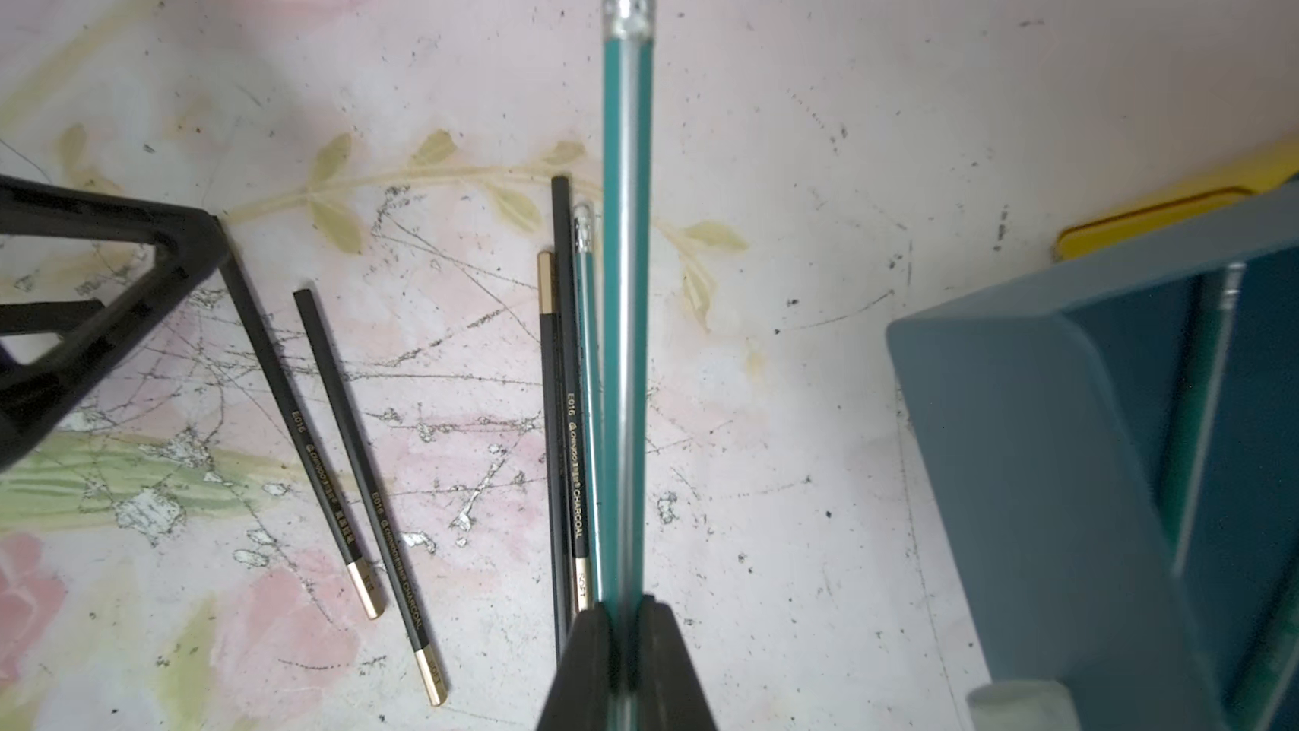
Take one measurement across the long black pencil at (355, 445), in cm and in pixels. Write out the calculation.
True size ≈ 17.6 cm
Endpoints: (302, 289), (442, 702)
Apparent size = √((442 - 302)² + (702 - 289)²) = 436 px
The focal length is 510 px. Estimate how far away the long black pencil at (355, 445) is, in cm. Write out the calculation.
Depth = focal length · true size / apparent size = 510 · 17.6 / 436 = 20.6 cm
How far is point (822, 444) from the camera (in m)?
0.23
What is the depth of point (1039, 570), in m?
0.11
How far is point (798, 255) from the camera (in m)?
0.23
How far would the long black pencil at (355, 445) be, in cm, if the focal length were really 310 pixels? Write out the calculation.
Depth = focal length · true size / apparent size = 310 · 17.6 / 436 = 12.5 cm
